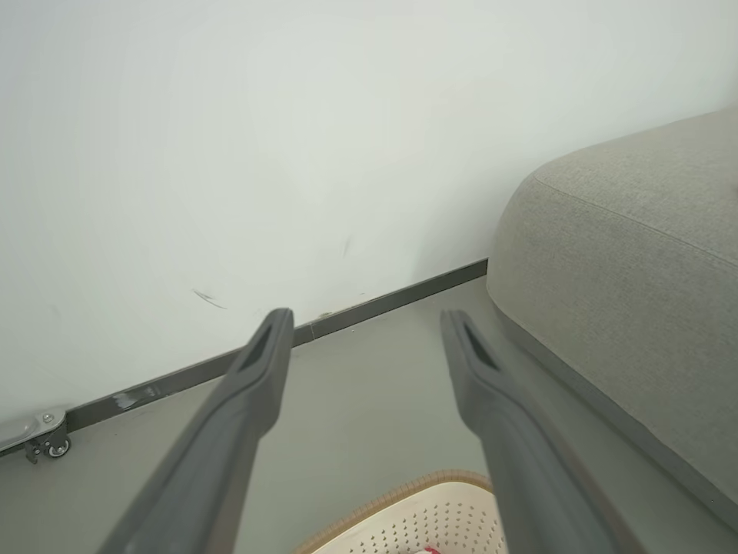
Question: The surface at (681, 85) is how far from the seat near (653, 270) (centimeters)? Leave out the unit.
Answer: 77.2

Question: How far would I have to move to get from the surface at (728, 518) to the surface at (382, 62) in a straight line (centimeters)? Leave out the unit.
Answer: 76.6

Question: For the surface at (382, 62) and the seat near (653, 270), which is farther from the camera?
Answer: surface at (382, 62)

Question: At what distance from the camera does the surface at (413, 25) appear (centimeters)? Leave out the unit.
Answer: 57.6

